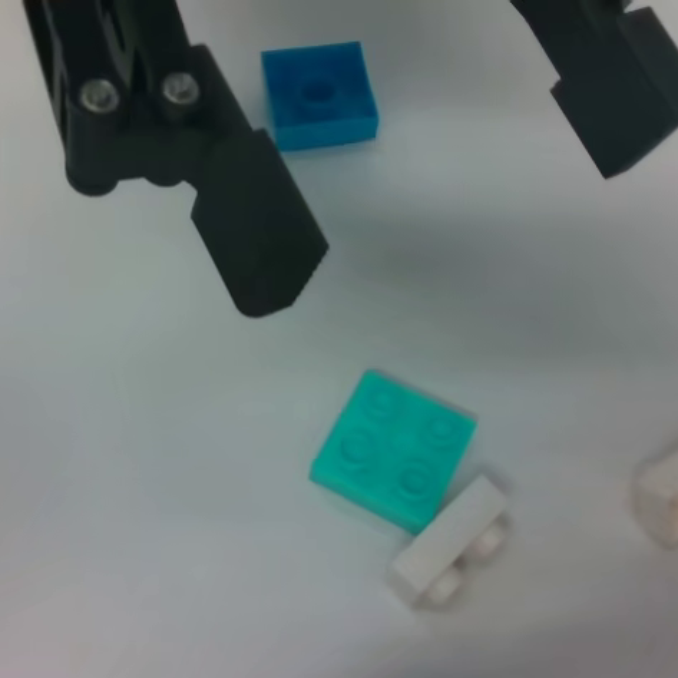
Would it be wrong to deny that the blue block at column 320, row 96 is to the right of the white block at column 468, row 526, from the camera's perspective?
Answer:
no
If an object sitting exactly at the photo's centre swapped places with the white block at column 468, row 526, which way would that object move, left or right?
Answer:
right
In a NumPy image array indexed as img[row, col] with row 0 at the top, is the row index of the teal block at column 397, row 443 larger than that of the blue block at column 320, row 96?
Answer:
yes
